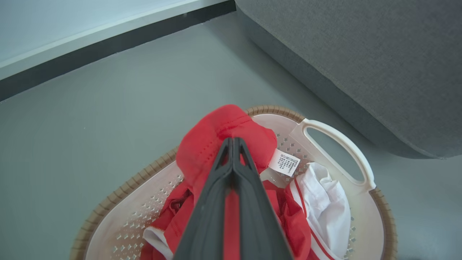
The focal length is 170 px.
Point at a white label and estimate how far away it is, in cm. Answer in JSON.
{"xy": [285, 162], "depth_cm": 20.4}
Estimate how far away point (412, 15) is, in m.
0.20
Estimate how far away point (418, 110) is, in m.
0.24
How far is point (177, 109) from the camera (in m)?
0.36
